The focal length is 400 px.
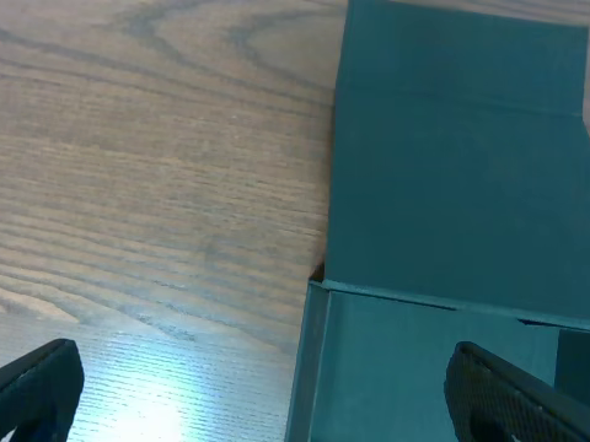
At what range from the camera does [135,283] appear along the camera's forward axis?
0.308m

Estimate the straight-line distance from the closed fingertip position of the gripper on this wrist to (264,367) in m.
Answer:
0.230

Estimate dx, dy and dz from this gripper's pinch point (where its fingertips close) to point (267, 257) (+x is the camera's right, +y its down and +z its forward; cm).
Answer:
(-1.3, -0.5, 22.3)

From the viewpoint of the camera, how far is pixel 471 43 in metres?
0.346

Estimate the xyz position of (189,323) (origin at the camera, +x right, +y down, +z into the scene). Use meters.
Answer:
(-0.083, 0.081, 0.308)

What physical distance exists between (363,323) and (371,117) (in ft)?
0.529

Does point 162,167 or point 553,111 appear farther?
point 553,111

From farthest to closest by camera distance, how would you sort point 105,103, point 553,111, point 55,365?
point 553,111 > point 105,103 > point 55,365

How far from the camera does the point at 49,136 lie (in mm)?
313

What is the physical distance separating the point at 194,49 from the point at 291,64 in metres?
0.083

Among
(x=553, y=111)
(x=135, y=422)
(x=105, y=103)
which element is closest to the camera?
(x=135, y=422)

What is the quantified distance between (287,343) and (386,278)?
11.0cm

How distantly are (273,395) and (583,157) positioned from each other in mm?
304

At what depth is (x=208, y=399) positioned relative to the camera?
304 mm

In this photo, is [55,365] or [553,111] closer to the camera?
[55,365]

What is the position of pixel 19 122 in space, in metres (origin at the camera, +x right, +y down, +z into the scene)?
(-0.231, -0.083, 0.312)

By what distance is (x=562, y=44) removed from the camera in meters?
0.352

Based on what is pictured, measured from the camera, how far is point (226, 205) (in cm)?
31.9

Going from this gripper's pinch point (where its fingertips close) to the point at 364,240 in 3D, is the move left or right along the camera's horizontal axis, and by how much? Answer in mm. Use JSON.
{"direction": "right", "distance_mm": 52}

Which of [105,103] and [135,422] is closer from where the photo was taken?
[135,422]

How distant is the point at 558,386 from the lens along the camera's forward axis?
0.319 m

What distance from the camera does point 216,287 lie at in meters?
0.312

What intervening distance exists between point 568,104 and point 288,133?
0.763 ft

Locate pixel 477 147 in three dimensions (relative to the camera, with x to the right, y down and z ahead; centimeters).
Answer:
(13.9, -5.6, 32.0)

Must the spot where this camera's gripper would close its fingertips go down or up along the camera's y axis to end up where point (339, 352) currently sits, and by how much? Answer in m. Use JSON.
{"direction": "down", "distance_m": 0.069}

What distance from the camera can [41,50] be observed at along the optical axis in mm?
319

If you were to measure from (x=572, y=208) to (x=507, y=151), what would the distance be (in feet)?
0.196
